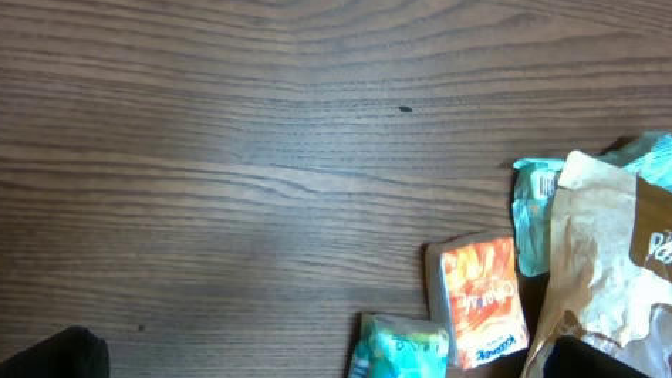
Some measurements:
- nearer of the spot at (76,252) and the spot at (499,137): The spot at (76,252).
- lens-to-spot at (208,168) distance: 264 mm.
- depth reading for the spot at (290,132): 276 mm.
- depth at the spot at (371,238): 290 mm.
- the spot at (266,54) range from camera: 273 mm.
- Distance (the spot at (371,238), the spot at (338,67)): 107 mm.
